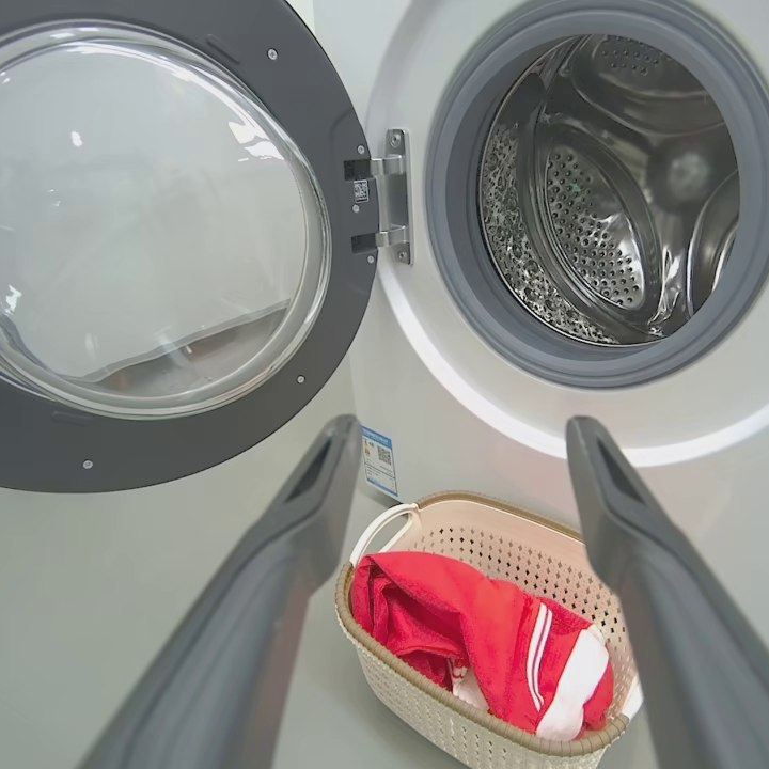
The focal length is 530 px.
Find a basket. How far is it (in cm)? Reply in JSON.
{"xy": [465, 527], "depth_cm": 59.5}
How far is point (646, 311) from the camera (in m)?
0.771
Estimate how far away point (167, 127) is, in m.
0.354
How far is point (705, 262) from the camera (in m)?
0.690
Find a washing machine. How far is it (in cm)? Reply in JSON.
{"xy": [636, 212], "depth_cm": 73.4}
